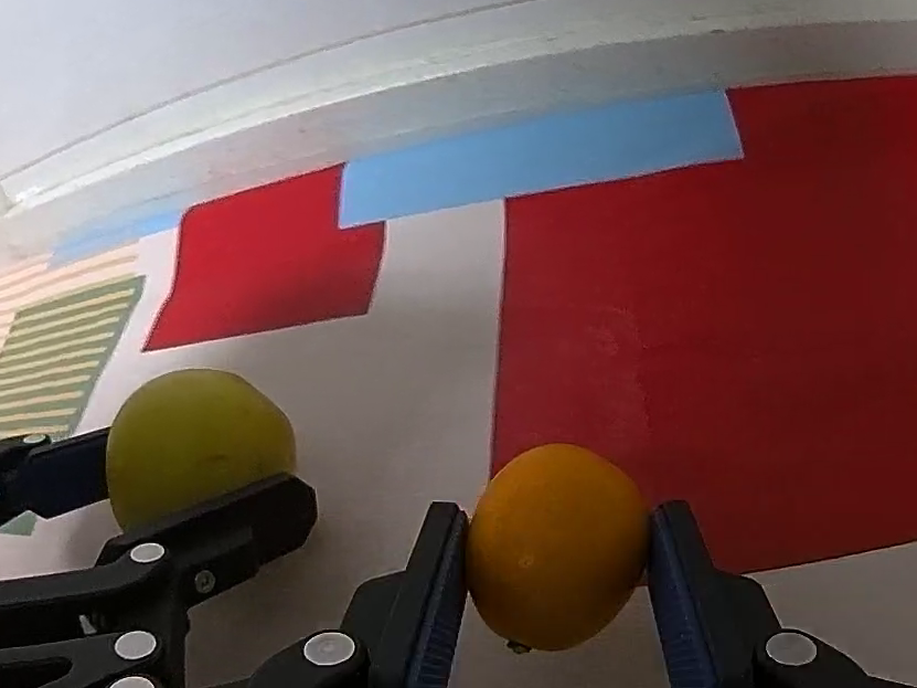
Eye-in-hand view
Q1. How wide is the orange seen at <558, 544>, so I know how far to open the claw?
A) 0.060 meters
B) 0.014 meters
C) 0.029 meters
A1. C

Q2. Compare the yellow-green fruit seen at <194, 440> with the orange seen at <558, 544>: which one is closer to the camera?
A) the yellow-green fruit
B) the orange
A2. B

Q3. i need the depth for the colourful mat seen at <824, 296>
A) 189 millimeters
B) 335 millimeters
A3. A

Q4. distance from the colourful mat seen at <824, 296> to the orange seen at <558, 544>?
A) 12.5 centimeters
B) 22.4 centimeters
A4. A

